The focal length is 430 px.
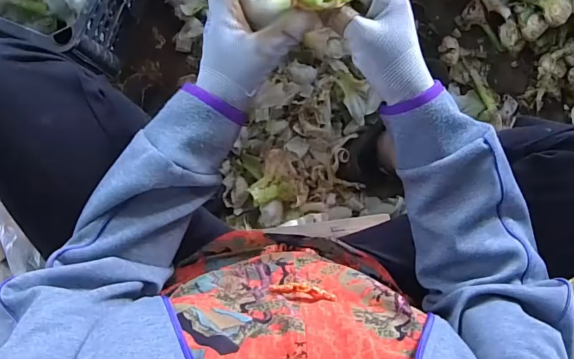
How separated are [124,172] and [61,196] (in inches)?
3.20

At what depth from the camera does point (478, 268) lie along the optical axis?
1.170 feet

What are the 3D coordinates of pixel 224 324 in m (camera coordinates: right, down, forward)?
(-0.039, 0.094, 0.264)

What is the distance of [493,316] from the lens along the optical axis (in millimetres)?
303

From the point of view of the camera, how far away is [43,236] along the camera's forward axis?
381 mm

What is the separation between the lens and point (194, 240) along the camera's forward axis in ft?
1.579

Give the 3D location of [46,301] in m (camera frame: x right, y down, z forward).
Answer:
(-0.176, 0.097, 0.279)

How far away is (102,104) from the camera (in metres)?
0.383

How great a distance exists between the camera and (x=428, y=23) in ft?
2.545

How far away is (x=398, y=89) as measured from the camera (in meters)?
0.343

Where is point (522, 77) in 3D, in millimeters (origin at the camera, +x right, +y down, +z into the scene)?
(488, -192, 774)

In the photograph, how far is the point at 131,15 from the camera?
2.058 ft

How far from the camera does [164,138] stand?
343 mm

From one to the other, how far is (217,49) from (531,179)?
0.347 m
